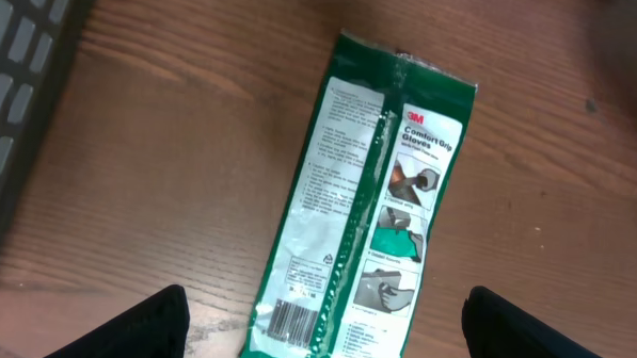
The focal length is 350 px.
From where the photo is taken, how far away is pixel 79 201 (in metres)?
0.28

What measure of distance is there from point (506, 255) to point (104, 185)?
0.36m

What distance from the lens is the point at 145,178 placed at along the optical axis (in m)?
0.29

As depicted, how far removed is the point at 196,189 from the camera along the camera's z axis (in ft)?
0.96

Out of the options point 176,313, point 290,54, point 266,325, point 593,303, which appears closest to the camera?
point 176,313

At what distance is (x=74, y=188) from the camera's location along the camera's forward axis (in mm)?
279

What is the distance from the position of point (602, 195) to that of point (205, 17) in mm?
418

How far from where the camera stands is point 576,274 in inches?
13.22

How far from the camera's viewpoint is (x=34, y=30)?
0.22 m

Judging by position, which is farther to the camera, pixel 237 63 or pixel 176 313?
pixel 237 63

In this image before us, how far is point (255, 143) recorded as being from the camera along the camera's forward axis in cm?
30.0

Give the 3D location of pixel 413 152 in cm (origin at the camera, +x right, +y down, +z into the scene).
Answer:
(8.3, -2.3, 30.0)

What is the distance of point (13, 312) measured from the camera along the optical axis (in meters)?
0.27

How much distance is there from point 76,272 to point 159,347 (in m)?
0.25

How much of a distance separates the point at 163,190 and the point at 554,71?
0.39 meters

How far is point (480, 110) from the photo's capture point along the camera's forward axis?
0.33 metres

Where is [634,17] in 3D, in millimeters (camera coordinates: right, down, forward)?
(333, -170, 358)

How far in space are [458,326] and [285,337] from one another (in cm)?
16.1

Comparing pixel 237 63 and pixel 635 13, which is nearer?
pixel 237 63

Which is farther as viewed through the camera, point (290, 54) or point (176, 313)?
point (290, 54)

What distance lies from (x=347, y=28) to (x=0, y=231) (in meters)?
0.33

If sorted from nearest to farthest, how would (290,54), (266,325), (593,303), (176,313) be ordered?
(176,313) < (266,325) < (290,54) < (593,303)

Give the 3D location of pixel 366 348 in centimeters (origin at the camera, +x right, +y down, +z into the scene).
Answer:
(4.0, 14.3, 28.8)
